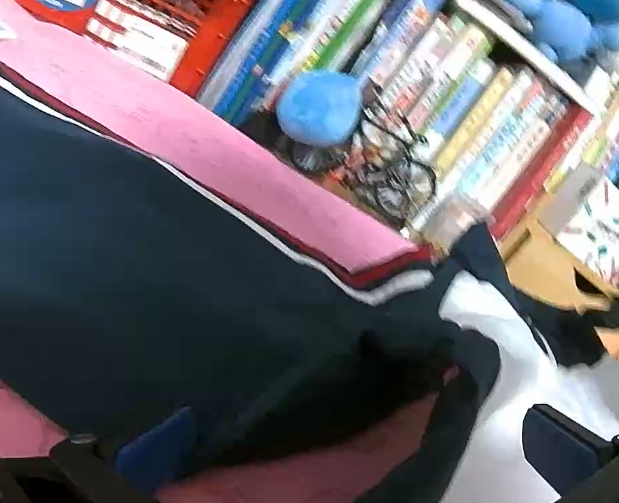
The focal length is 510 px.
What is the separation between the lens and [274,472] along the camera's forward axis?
15.7cm

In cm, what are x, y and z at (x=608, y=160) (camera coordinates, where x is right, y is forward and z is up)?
(36.7, 54.6, 12.0)

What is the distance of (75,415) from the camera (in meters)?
0.133

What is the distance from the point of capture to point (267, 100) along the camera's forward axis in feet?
1.520

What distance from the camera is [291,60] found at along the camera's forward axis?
450 mm

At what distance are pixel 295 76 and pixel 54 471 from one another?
1.403 feet

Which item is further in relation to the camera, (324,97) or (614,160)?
(614,160)

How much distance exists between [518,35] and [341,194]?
250 mm

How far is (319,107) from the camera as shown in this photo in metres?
0.432

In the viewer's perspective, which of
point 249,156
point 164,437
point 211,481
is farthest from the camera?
point 249,156

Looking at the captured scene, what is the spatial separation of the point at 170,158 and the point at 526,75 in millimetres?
382

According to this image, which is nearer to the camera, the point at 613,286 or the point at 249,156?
the point at 249,156

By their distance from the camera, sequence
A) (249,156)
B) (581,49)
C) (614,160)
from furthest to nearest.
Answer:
(614,160)
(581,49)
(249,156)

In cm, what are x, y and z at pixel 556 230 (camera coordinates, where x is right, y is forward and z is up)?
(27.5, 52.0, 2.7)

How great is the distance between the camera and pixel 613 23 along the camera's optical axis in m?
0.453

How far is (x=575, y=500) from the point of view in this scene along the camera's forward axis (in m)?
0.064

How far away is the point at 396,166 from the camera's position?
0.517m

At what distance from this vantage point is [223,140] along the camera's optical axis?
1.331ft

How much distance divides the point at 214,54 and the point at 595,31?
40.1 centimetres

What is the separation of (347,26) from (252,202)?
220 mm

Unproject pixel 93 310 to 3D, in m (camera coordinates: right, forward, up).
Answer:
(-0.074, 0.162, -0.019)

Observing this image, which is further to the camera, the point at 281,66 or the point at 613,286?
the point at 613,286

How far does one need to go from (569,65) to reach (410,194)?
9.55 inches
